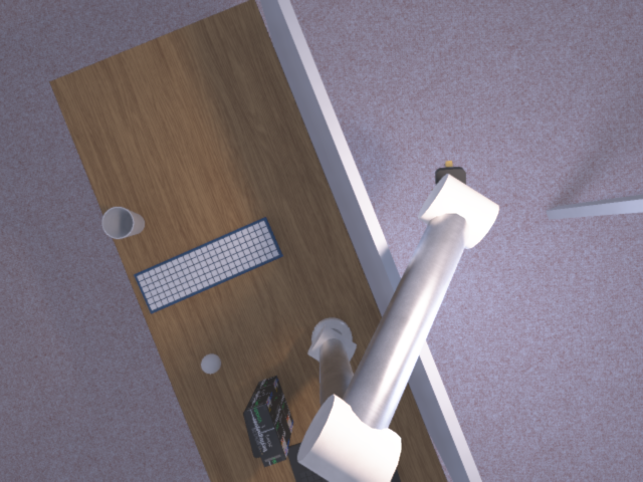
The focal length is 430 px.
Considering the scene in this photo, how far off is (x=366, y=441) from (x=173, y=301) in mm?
923

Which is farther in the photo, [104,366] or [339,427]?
[104,366]

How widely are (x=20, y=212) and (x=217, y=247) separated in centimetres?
154.3

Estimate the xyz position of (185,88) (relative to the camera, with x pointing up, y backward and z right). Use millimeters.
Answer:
(459, -1301, -410)

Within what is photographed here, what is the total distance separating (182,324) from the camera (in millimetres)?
1308

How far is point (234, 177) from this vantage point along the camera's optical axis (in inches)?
51.18

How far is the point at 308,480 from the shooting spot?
129.0 centimetres

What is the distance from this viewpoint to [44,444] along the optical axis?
2.222 m

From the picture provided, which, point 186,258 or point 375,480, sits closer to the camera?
point 375,480

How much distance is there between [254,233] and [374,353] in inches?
30.28

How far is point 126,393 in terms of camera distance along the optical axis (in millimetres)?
2210

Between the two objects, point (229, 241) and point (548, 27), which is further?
point (548, 27)

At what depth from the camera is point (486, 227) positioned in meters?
0.690

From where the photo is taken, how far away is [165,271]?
1.290 metres

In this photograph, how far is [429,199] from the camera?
2.457 feet

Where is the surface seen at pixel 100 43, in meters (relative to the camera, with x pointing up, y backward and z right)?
(1.002, -2.197, -1.118)

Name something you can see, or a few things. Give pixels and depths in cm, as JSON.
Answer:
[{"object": "keyboard", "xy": [208, 265], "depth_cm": 129.0}, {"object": "ball", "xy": [211, 364], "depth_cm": 125.2}, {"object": "box", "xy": [270, 421], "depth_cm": 107.9}, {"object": "cup", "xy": [122, 223], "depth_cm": 129.3}]

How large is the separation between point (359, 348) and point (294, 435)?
1.072 ft
